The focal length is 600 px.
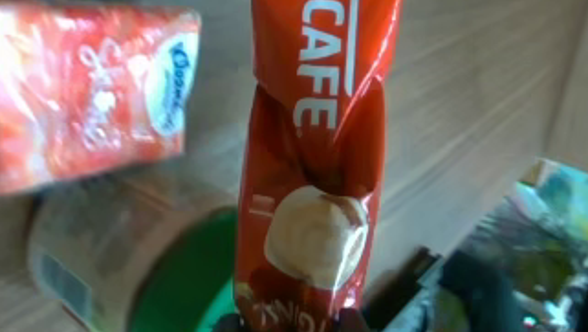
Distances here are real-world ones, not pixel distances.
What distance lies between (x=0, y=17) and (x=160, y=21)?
52mm

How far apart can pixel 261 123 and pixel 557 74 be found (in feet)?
2.429

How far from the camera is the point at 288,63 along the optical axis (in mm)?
87

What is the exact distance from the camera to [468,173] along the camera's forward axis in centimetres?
59.5

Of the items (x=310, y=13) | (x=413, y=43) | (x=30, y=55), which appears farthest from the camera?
(x=413, y=43)

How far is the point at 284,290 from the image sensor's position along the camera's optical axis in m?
0.089

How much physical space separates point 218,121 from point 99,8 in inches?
4.02

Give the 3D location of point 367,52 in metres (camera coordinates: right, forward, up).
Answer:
(0.011, 0.087, 0.017)

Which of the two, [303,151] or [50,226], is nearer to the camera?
[303,151]

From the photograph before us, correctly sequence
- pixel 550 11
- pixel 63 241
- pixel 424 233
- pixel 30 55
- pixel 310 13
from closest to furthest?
pixel 310 13, pixel 30 55, pixel 63 241, pixel 424 233, pixel 550 11

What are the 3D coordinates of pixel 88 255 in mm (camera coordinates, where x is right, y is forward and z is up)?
(-64, 186, -28)

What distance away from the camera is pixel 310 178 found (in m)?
0.090

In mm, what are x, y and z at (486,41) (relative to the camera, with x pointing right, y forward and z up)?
(162, 494, 105)

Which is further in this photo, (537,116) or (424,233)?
(537,116)

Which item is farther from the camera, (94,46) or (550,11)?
(550,11)

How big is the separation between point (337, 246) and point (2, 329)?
17.8 cm

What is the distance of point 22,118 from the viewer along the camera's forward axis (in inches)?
6.24

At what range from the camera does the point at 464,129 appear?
1.761ft

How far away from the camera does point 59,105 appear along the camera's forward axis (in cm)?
16.6

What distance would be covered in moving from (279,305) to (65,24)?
10.9 centimetres

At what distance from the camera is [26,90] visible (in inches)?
6.16

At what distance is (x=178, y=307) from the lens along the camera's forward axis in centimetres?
16.9

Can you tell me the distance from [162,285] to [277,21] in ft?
0.358
